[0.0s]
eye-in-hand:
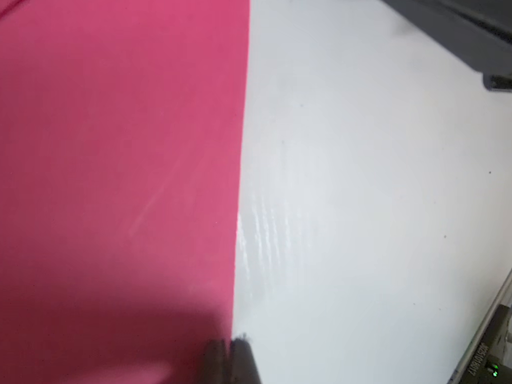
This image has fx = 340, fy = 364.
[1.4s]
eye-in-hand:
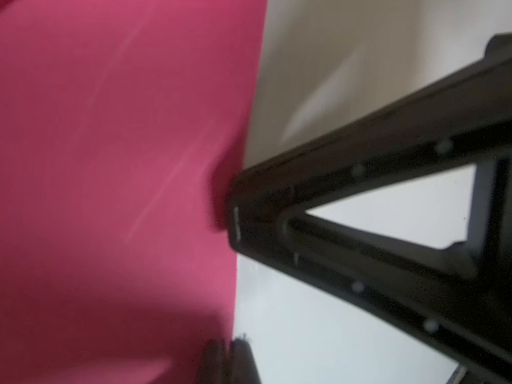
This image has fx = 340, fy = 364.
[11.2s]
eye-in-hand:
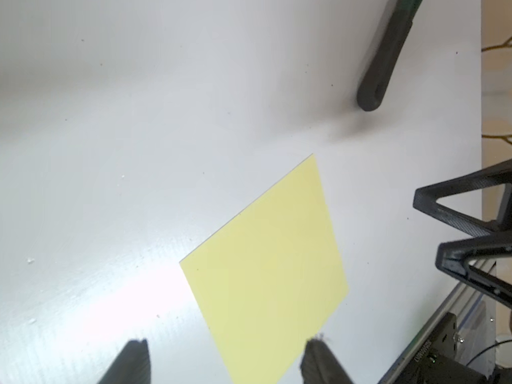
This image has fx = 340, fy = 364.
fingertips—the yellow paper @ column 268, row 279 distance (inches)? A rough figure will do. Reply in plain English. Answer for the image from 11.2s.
Around 7 in to the yellow paper @ column 268, row 279.
